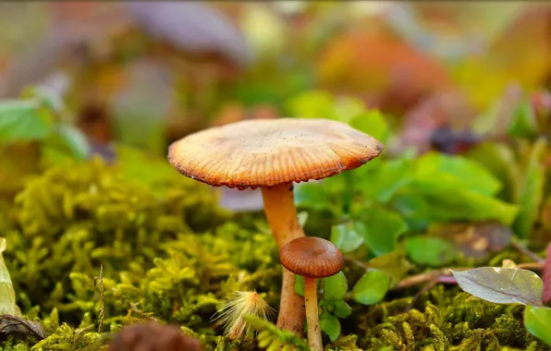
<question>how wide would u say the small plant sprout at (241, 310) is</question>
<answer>Roughly 0.011 m</answer>
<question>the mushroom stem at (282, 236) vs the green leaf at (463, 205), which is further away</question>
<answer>The green leaf</answer>
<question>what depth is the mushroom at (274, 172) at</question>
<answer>Roughly 0.160 m</answer>
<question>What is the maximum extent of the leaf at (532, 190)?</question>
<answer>Roughly 0.030 m</answer>
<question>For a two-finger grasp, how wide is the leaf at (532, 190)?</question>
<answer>Roughly 0.007 m</answer>
